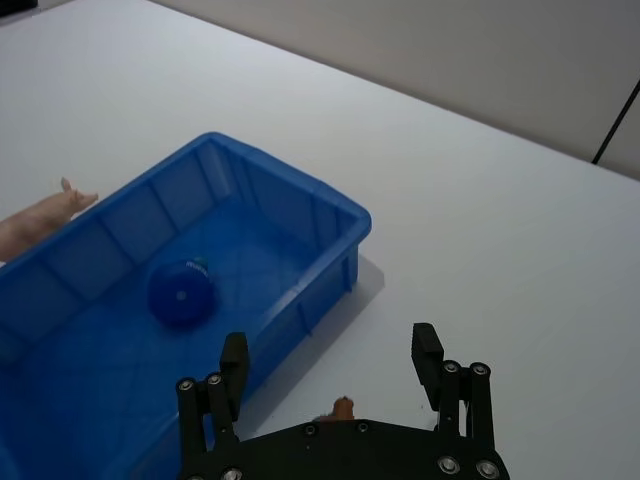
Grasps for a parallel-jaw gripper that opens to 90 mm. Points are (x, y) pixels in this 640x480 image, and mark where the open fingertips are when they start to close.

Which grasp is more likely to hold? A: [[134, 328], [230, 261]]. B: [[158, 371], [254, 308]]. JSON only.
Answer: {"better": "A", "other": "misses"}

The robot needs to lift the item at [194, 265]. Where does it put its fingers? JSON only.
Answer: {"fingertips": [[138, 327], [229, 272]]}

